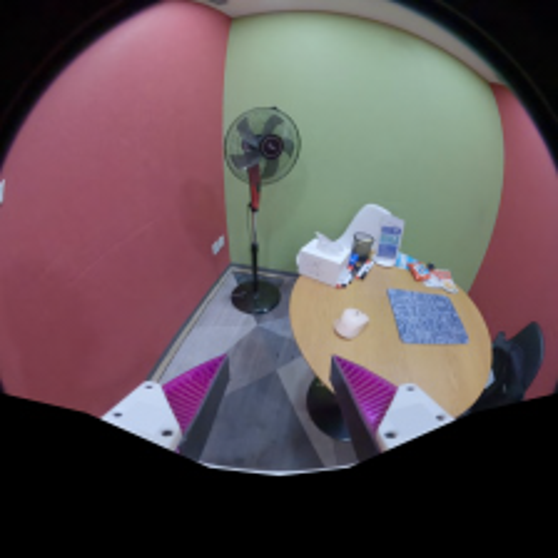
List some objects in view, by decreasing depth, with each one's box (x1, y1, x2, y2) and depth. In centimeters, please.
1. white chair: [336, 204, 391, 249], 126.1 cm
2. black standing fan: [224, 107, 301, 314], 91.2 cm
3. black mesh pen holder: [351, 232, 374, 259], 79.7 cm
4. snack packet: [431, 269, 458, 294], 77.8 cm
5. snack packet: [409, 262, 431, 281], 77.1 cm
6. marker pen: [336, 269, 351, 286], 71.9 cm
7. white tissue box: [296, 239, 351, 286], 71.2 cm
8. blue mouse pad: [389, 289, 468, 344], 58.4 cm

